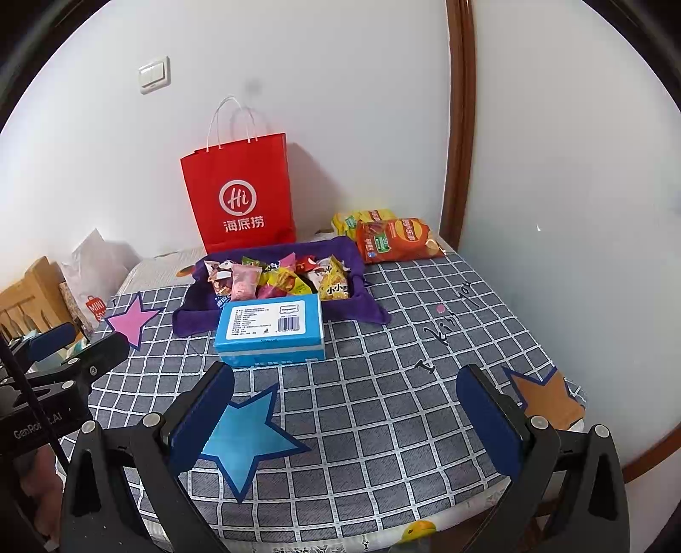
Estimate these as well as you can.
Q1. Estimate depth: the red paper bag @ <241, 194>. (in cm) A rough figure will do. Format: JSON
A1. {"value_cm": 51}

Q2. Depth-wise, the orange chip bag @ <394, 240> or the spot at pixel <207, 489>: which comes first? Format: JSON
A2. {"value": "spot at pixel <207, 489>"}

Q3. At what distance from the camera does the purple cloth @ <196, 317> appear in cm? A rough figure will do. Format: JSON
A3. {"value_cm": 40}

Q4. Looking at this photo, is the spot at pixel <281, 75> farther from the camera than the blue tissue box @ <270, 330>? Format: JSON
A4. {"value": true}

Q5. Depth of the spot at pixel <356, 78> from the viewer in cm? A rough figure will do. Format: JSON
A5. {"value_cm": 49}

